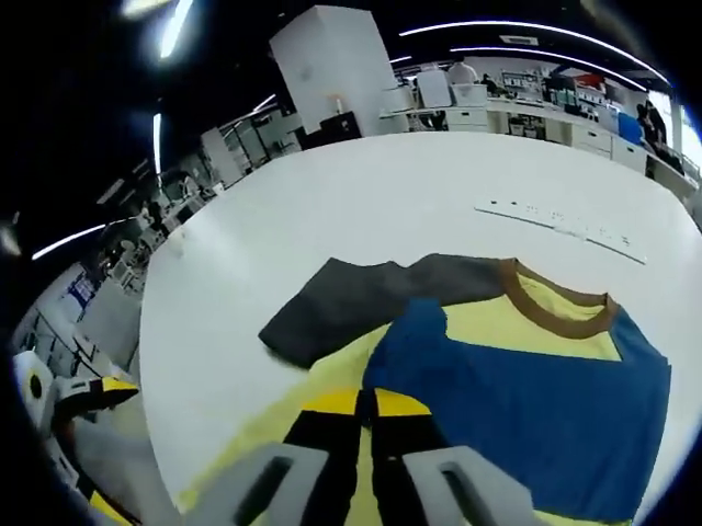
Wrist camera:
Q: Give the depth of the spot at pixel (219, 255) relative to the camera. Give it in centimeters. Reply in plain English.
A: The camera is separated from the spot at pixel (219, 255) by 46.3 cm.
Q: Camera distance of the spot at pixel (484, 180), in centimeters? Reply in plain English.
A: The camera is separated from the spot at pixel (484, 180) by 35.7 cm.
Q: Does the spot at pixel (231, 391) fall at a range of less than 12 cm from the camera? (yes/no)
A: no
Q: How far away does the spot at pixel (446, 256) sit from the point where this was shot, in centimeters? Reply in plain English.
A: The estimated depth of the spot at pixel (446, 256) from the camera is 23.4 cm.
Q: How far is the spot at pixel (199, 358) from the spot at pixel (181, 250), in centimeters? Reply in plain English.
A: The distance separating the spot at pixel (199, 358) and the spot at pixel (181, 250) is roughly 65.2 cm.
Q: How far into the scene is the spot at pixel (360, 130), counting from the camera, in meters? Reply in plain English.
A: The spot at pixel (360, 130) appears at a camera distance of 2.078 m.
